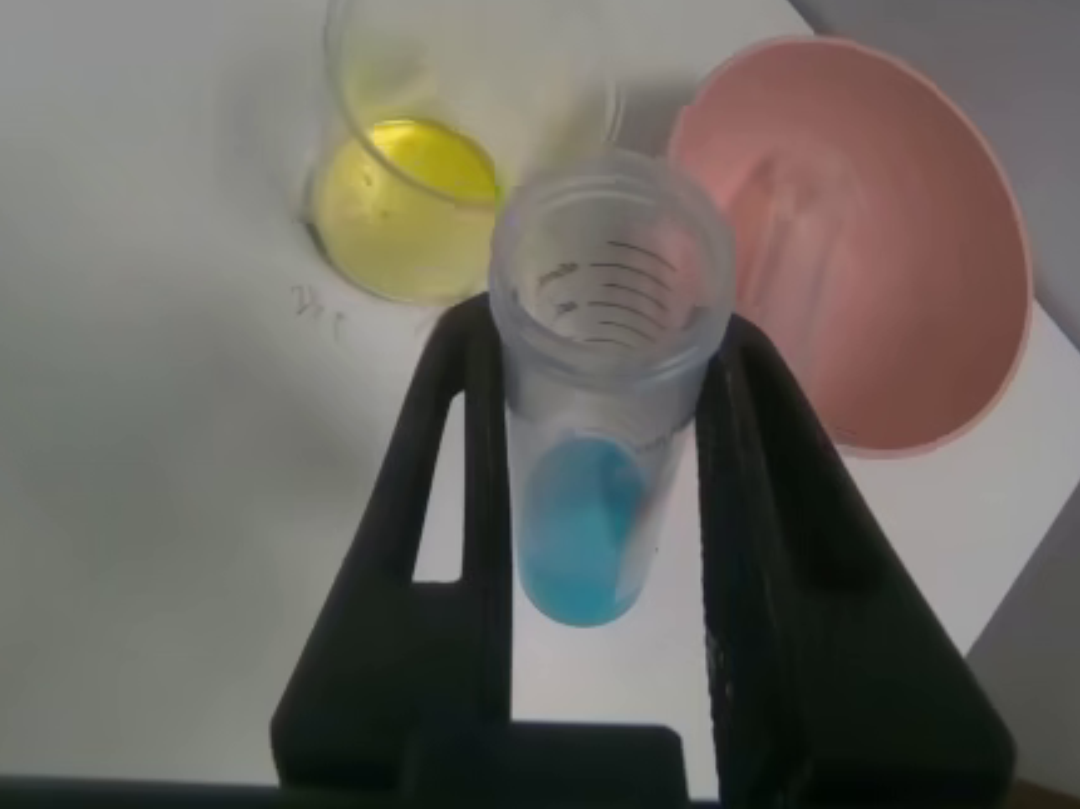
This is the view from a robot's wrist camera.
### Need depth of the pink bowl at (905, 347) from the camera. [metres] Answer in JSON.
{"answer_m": 0.32}

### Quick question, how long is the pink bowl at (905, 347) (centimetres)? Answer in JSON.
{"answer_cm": 15}

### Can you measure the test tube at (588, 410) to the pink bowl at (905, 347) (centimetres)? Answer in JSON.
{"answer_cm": 26}

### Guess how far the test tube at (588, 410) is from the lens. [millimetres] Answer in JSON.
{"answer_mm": 111}

